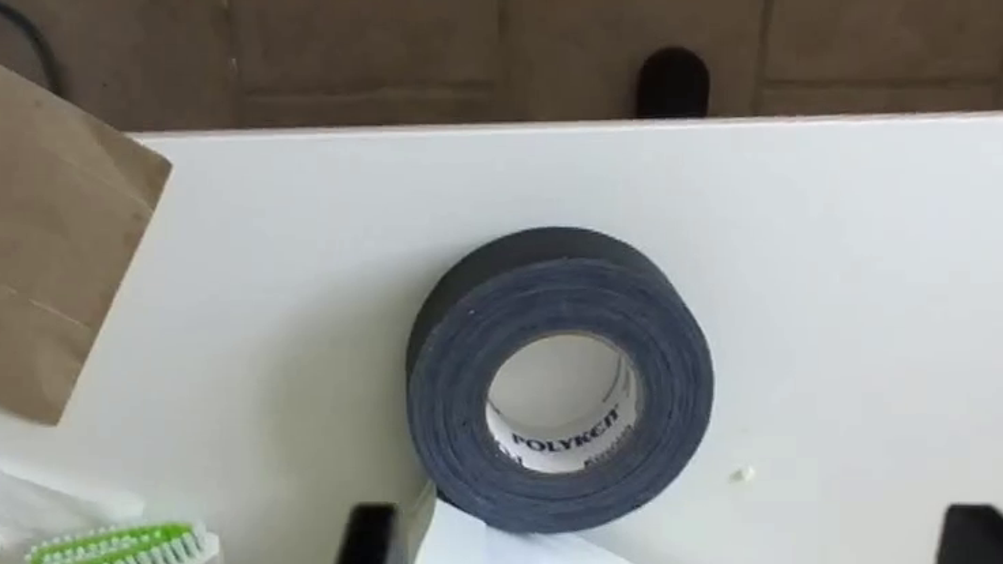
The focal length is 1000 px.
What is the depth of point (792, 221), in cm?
51.4
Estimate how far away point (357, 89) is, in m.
1.194
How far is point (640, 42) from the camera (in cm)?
119.7
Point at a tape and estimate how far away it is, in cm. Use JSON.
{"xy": [557, 279], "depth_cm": 46.4}
